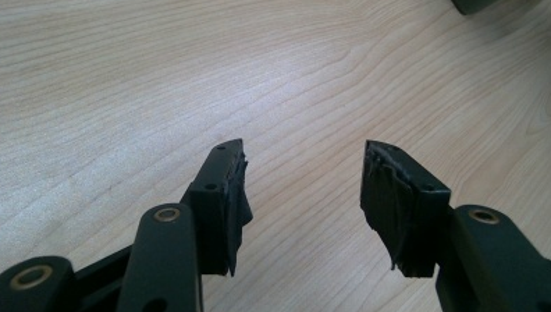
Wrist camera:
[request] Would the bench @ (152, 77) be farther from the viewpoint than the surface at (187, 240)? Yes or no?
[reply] Yes.
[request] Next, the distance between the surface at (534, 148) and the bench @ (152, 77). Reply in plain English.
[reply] A straight line from the surface at (534, 148) to the bench @ (152, 77) would be 31 centimeters long.
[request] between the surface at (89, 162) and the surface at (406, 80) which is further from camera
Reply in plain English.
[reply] Depth comparison of the surface at (89, 162) and the surface at (406, 80): the farther is the surface at (406, 80).
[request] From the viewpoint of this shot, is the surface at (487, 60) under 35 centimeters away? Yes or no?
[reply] Yes.
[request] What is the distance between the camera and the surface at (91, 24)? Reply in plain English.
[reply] Relative to the camera, the surface at (91, 24) sits at a depth of 14 centimeters.
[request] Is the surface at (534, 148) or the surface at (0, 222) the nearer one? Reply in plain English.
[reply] When the surface at (534, 148) and the surface at (0, 222) are compared by distance to the camera, the closer is the surface at (0, 222).
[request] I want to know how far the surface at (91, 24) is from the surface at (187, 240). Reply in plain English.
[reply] Between the surface at (91, 24) and the surface at (187, 240), the distance is 13 centimeters.
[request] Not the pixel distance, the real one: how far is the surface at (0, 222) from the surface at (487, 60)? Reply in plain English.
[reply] The segment joining the surface at (0, 222) and the surface at (487, 60) has a length of 34 centimeters.
